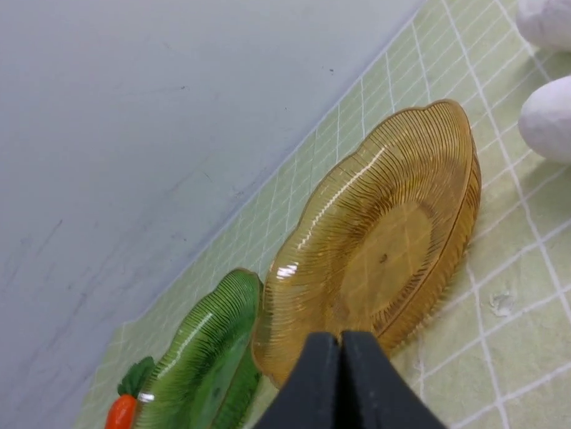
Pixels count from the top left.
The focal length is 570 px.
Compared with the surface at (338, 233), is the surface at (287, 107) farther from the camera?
Yes

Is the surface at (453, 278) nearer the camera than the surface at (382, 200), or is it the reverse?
The surface at (453, 278)

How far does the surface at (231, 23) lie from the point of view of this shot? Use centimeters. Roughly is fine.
76 cm

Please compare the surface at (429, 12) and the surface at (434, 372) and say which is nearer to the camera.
The surface at (434, 372)

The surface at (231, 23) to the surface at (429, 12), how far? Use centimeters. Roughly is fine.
26 cm

